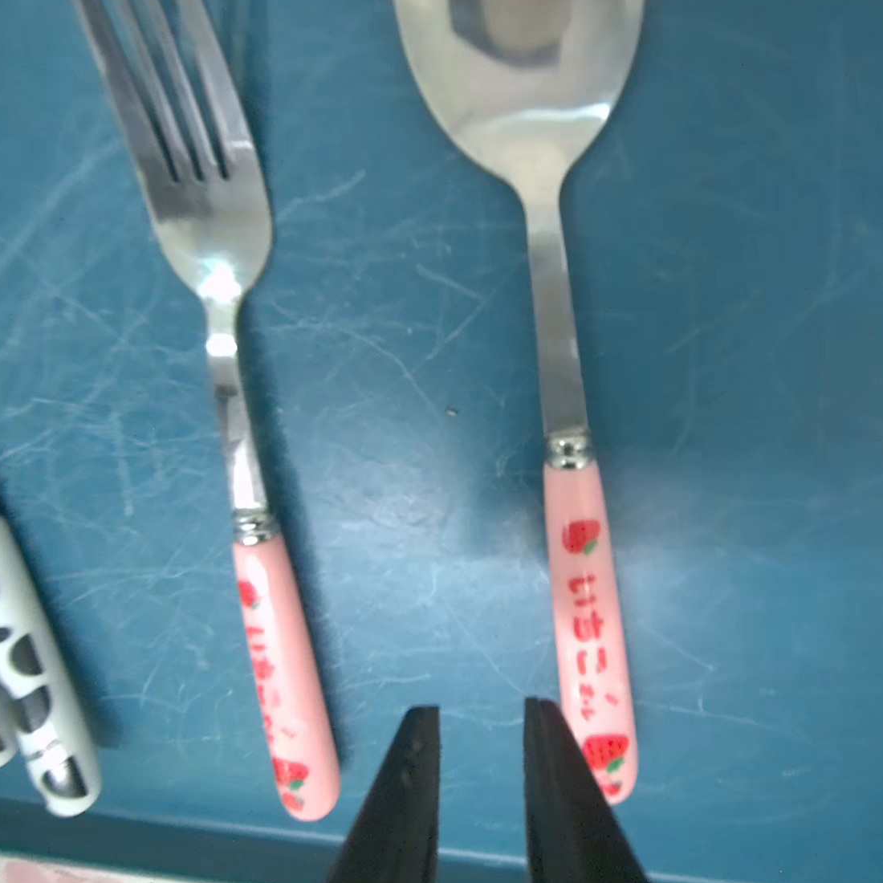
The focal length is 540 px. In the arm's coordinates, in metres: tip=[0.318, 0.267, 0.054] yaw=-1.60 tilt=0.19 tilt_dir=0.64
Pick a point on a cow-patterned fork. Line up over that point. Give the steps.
Cow-patterned fork: pixel (202, 180)
Where the gripper would land: (496, 608)
Error right in the image ≈ -0.057 m
Error up in the image ≈ 0.087 m
Image right, in the arm's axes = (cos(yaw), sin(yaw)) = (cos(-1.60), sin(-1.60)) = (-0.029, -1.000)
Image up, in the arm's axes = (-sin(yaw), cos(yaw)) = (1.000, -0.029)
Move = error right × image right + error up × image up = -0.057 × (-0.029, -1.000) + 0.087 × (1.000, -0.029) = (0.089, 0.054) m
Target = tip + move = (0.318, 0.267) + (0.089, 0.054) = (0.407, 0.321) m
Distance to move = √(0.089² + 0.054²) = 0.104 m
Lined up already (within 0.02 m)? 0.104 ≥ 0.02, so no
